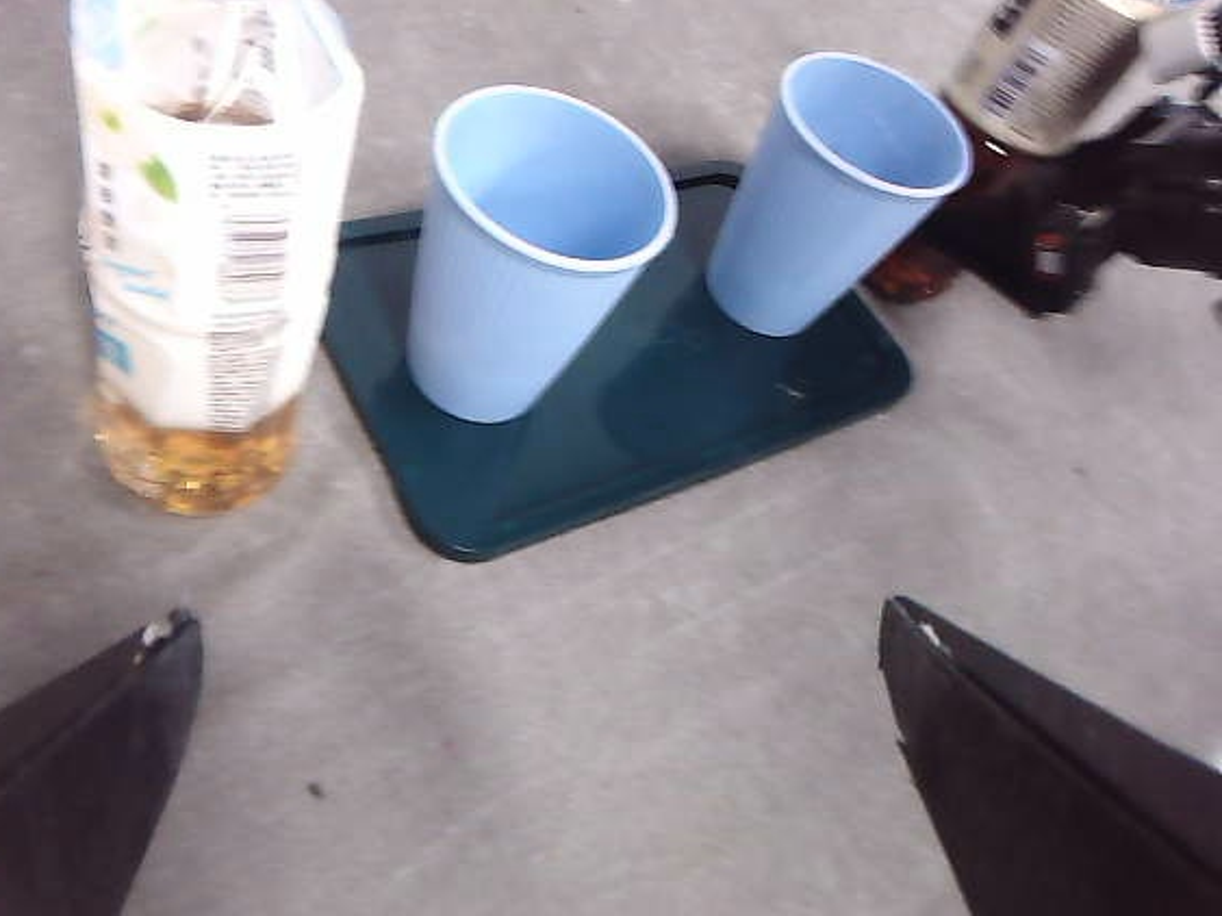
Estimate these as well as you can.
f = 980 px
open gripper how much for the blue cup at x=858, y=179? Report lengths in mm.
I'd say 73 mm.
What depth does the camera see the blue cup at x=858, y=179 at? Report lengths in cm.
Around 37.6 cm.
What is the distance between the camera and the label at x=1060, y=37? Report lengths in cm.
Estimated at 39.5 cm.
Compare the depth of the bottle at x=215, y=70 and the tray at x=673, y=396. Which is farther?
The tray is the farther one.
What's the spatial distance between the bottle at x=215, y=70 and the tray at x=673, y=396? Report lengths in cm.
Straight line: 25.8 cm.
